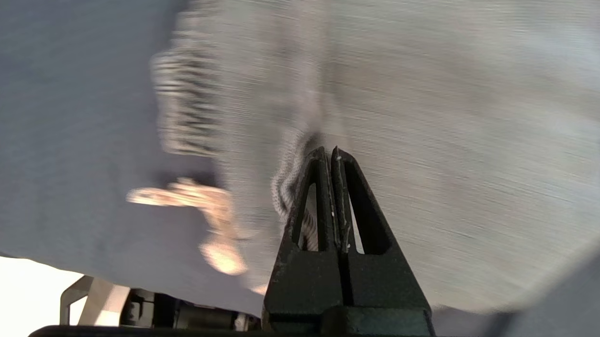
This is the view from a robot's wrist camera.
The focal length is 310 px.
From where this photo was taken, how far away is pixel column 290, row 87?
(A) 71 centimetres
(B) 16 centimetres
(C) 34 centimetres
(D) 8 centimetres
(B)
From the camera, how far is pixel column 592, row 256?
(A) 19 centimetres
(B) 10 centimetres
(A)
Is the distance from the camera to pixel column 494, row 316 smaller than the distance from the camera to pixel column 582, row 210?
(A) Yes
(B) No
(B)
